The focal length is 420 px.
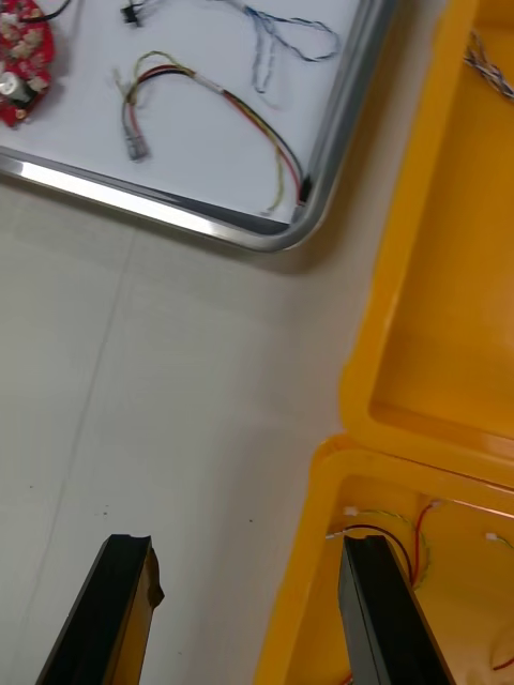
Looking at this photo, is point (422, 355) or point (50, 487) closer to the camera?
point (422, 355)

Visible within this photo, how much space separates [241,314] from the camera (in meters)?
0.31

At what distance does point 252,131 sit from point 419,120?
120 mm

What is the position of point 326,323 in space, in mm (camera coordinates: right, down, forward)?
(55, -13, 300)

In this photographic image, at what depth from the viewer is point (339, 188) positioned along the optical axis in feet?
0.97

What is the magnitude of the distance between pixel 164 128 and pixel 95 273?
117 millimetres

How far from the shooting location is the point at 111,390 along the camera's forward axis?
312 millimetres

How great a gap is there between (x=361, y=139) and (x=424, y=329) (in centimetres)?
14.0

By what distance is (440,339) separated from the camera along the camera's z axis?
29.1cm

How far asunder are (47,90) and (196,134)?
12.0 centimetres

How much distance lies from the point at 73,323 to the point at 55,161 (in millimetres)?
124

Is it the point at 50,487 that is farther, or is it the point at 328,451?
the point at 50,487

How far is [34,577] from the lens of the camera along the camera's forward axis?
1.049ft

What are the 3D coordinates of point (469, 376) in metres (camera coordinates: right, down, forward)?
(0.152, 0.023, 0.289)

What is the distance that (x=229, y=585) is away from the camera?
12.02 inches

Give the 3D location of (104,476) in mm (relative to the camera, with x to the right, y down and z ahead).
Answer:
(-107, 100, 313)

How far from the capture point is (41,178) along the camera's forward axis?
0.30 metres

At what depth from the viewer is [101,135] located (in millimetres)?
312

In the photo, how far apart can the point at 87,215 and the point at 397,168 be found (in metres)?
0.23

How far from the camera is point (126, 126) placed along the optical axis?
31.0cm
